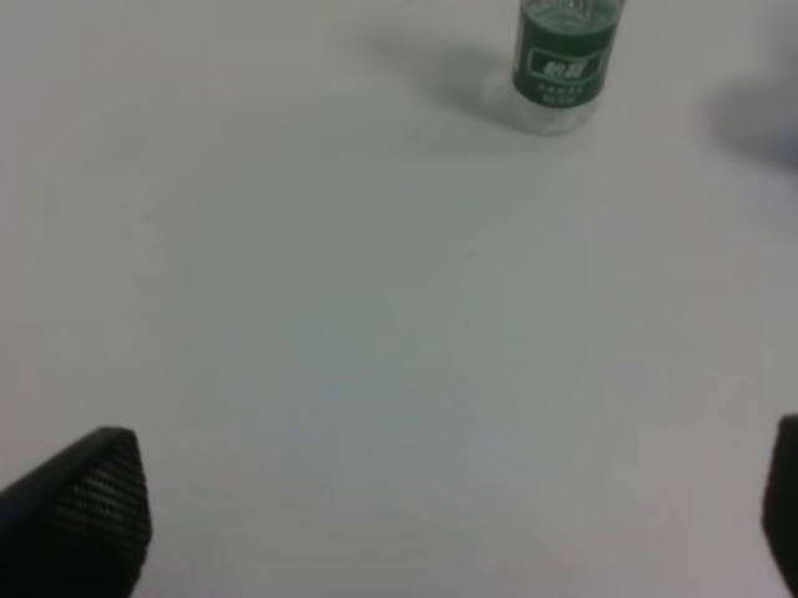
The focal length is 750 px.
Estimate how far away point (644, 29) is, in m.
0.542
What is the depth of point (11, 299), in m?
0.391
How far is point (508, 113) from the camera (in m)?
0.483
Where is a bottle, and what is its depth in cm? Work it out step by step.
Pixel: (566, 36)
Edge pixels: (515, 59), (606, 70)
Span in pixels = √((606 - 515)² + (70 - 59)²) = 92 px
Actual span ≈ 5.2 cm
Distance from the camera = focal length · actual span / span in pixels = 750 · 5.2 / 92 = 42.4 cm
